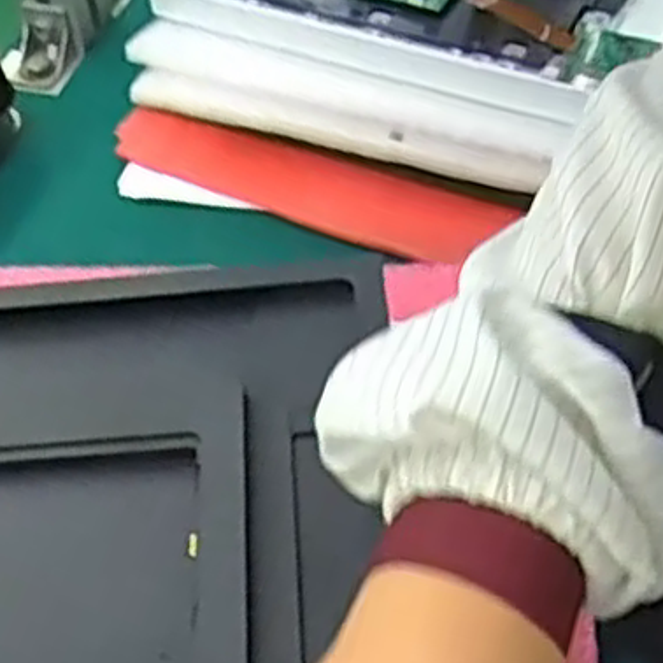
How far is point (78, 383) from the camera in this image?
41.9 centimetres

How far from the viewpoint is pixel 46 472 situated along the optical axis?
39.3 centimetres

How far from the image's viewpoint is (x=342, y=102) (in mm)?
524

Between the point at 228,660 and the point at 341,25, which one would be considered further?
the point at 341,25

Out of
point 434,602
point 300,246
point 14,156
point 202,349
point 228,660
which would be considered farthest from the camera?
point 14,156

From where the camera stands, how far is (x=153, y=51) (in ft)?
1.819

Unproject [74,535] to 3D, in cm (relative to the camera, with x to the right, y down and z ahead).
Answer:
(-8.5, 6.8, 37.9)

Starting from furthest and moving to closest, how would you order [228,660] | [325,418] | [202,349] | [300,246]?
[300,246] → [202,349] → [228,660] → [325,418]

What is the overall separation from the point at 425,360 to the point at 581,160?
90 mm

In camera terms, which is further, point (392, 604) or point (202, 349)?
point (202, 349)

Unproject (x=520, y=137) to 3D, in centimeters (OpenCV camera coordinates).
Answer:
(8.2, -8.4, 49.4)

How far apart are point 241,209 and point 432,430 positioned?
31.5 centimetres

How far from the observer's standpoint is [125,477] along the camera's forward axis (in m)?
0.390

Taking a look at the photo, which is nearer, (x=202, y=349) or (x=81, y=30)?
(x=202, y=349)

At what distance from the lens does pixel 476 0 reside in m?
0.536

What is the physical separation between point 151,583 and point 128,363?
91 millimetres

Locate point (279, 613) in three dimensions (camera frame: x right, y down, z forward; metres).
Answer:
(-0.016, 0.089, 0.363)

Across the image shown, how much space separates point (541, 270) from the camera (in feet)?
1.005

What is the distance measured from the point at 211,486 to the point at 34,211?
257mm

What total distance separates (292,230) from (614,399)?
305 mm

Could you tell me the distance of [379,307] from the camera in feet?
1.430

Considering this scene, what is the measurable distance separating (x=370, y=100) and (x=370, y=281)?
114mm

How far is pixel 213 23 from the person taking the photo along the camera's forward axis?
557mm
